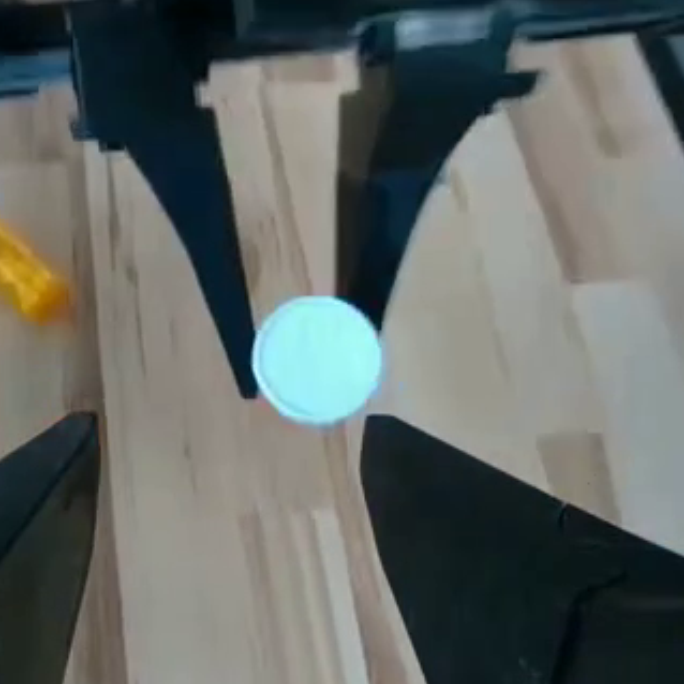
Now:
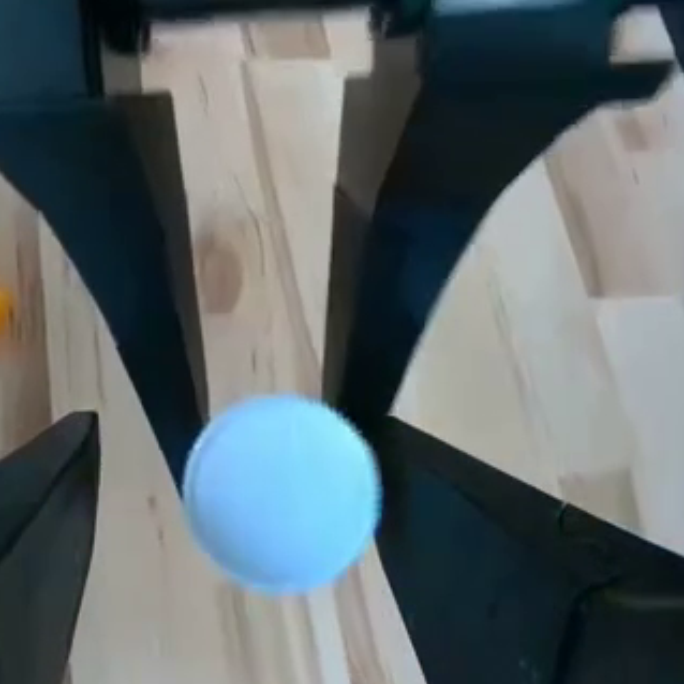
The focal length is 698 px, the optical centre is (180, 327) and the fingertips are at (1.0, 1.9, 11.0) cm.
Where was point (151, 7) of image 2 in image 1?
[217, 52]
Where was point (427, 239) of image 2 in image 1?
[400, 191]
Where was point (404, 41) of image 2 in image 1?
[380, 68]
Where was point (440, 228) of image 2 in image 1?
[408, 182]
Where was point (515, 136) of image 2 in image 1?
[449, 123]
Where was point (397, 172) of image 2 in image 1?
[378, 153]
